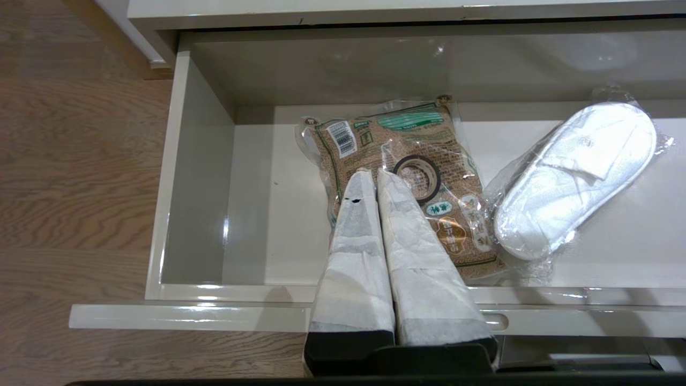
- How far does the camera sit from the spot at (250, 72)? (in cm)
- 44.6 centimetres, roughly.
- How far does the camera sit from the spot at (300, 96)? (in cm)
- 51.4 centimetres, roughly.
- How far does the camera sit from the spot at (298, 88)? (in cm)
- 48.8 centimetres, roughly.
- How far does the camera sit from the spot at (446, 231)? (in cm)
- 44.5 centimetres, roughly.
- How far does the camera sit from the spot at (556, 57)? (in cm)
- 40.7 centimetres, roughly.
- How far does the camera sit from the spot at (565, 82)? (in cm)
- 46.4 centimetres, roughly.
